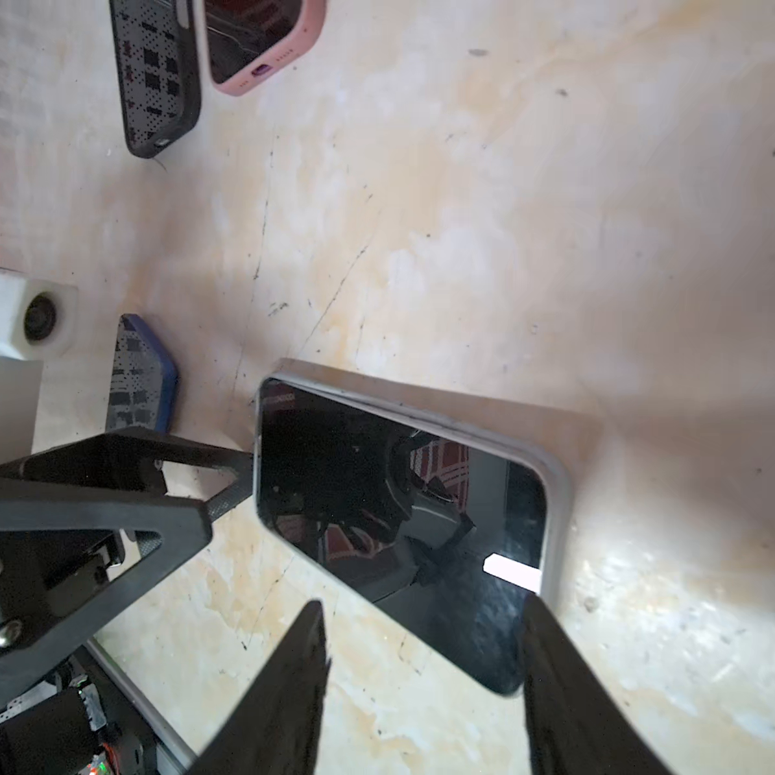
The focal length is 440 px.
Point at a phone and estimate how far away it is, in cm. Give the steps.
Pixel: (393, 495)
Edge pixels: (370, 601), (429, 414)
Span in the image = √((429 - 370)² + (601 - 414)²) = 196 px
Actual span ≈ 7.8 cm
Distance from the camera = focal length × actual span / span in the image = 440 × 7.8 / 196 = 17.5 cm
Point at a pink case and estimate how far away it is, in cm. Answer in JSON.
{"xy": [294, 44], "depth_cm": 18.0}
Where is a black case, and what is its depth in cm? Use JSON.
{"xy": [156, 47], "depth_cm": 24.1}
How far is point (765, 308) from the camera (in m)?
0.104
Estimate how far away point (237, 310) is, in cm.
23.0
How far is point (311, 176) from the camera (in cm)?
18.9
